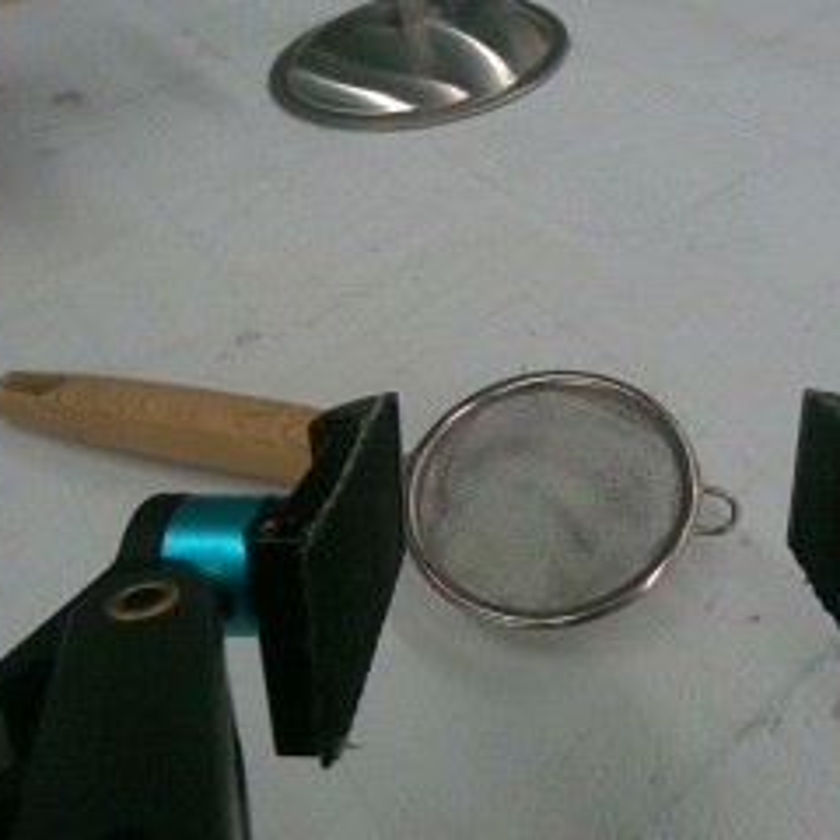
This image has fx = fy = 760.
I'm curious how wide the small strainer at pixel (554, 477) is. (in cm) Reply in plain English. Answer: Width-wise, the small strainer at pixel (554, 477) comes in at 6.8 cm.
